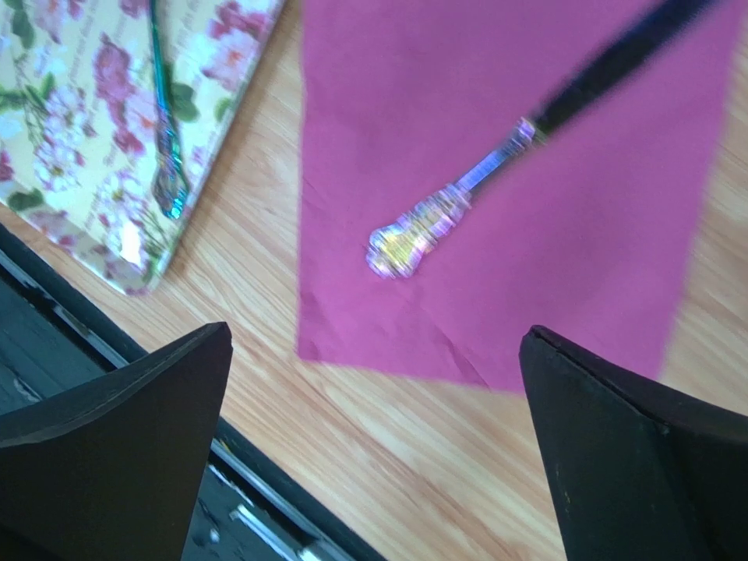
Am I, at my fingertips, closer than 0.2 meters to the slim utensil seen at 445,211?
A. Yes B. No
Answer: A. Yes
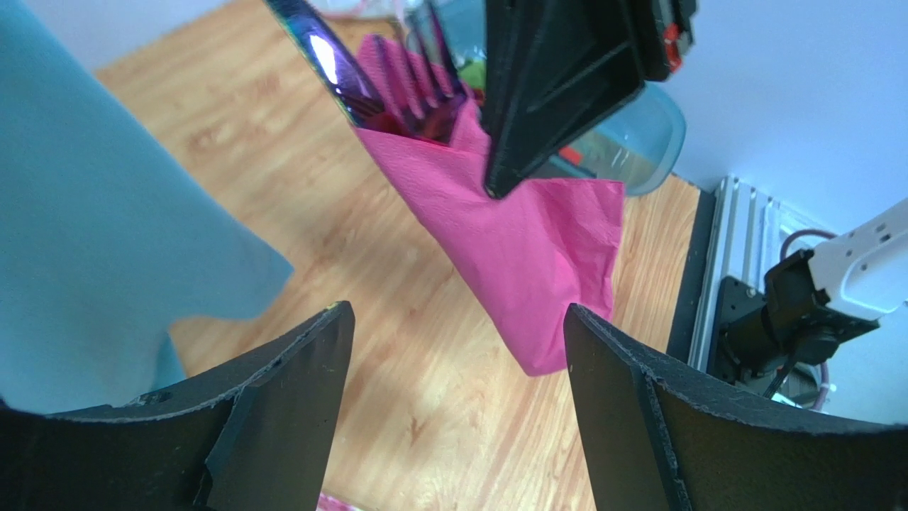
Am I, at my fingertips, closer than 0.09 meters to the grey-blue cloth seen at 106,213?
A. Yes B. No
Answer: B. No
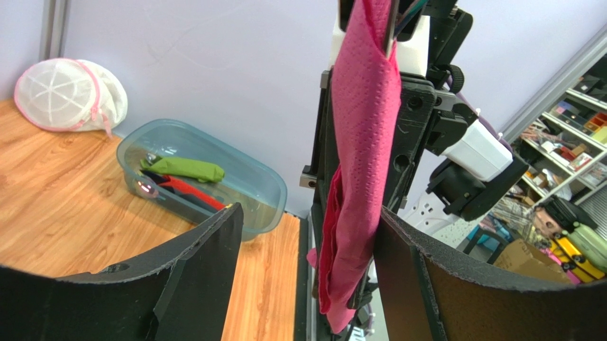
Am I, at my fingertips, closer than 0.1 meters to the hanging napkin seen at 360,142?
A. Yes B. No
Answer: A. Yes
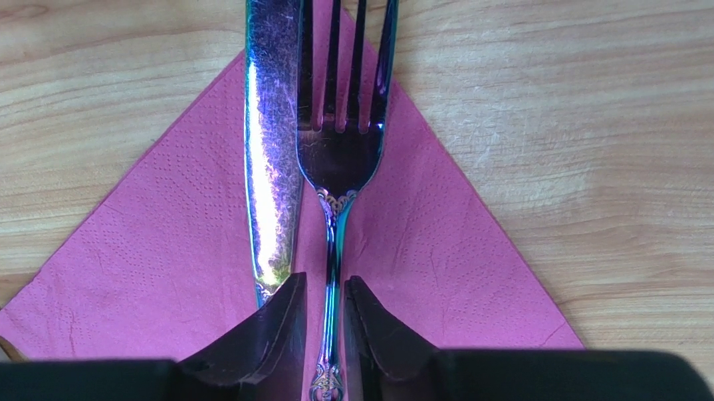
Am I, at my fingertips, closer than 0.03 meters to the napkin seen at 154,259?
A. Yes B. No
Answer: B. No
